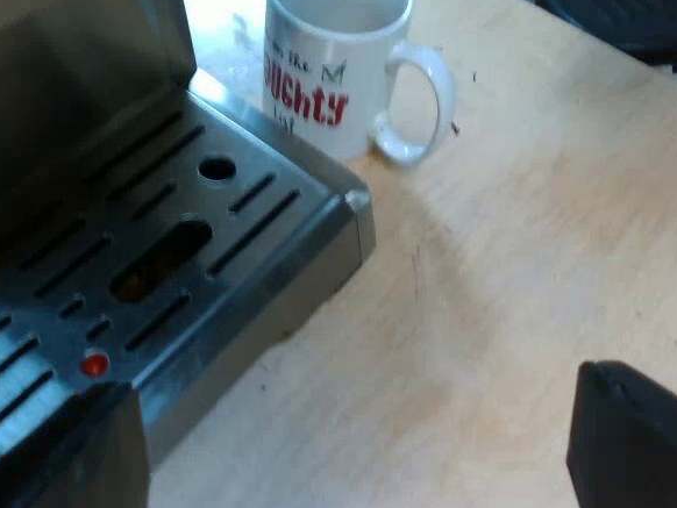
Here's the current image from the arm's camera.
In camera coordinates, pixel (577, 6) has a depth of 89 centimetres.
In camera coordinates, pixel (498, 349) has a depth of 38 centimetres.
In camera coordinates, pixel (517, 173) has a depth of 46 centimetres.
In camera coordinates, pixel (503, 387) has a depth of 37 centimetres.
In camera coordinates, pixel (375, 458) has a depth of 33 centimetres.
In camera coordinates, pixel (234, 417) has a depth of 34 centimetres.
